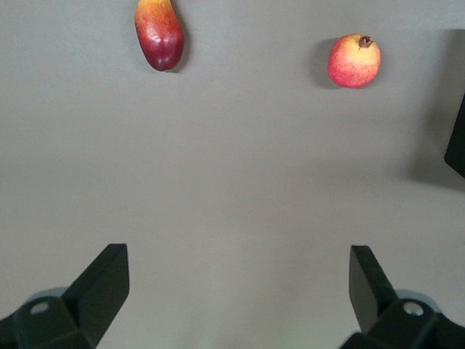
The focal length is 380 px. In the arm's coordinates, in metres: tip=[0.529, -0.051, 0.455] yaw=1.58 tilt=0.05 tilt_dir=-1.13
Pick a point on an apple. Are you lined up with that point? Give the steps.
Apple: pixel (354, 57)
Going straight down, the gripper lands at: (268, 130)
Offset right in the picture ≈ 0.126 m
Offset up in the picture ≈ 0.111 m
Picture right, in the arm's axes = (cos(yaw), sin(yaw)) = (cos(1.58), sin(1.58)) = (-0.009, 1.000)
Picture up, in the arm's axes = (-sin(yaw), cos(yaw)) = (-1.000, -0.009)
Move = offset right × picture right + offset up × picture up = 0.126 × (-0.009, 1.000) + 0.111 × (-1.000, -0.009) = (-0.112, 0.125) m
New position = tip + move = (0.529, -0.051) + (-0.112, 0.125) = (0.417, 0.074) m
Distance to move = √((-0.112)² + 0.125²) = 0.168 m
Lined up (within 0.02 m)? 0.168 ≥ 0.02, so no
